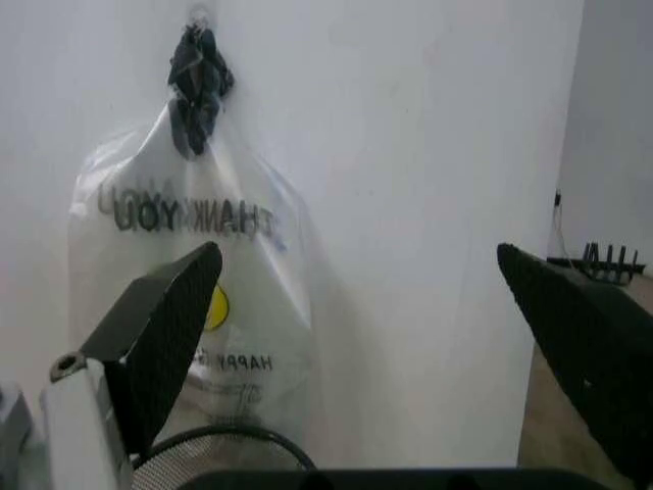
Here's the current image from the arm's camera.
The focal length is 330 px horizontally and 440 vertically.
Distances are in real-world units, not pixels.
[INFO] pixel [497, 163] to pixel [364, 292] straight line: 229mm
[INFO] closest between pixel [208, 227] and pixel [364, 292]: Pixel [208, 227]
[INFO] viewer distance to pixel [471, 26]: 428mm
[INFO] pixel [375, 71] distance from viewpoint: 439mm
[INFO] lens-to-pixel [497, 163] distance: 453mm
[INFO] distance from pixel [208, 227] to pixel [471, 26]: 395mm
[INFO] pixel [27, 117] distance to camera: 458mm
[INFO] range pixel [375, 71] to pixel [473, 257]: 240mm
